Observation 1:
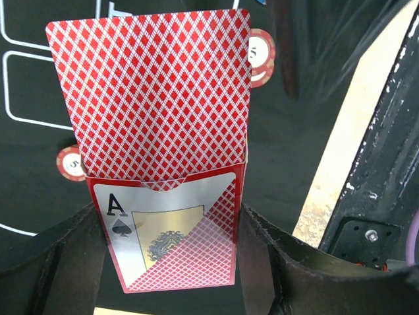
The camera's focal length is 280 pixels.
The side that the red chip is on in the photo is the left.
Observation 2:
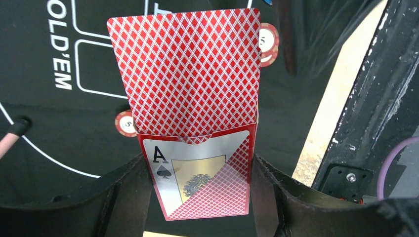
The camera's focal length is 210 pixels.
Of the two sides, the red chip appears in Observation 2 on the left.
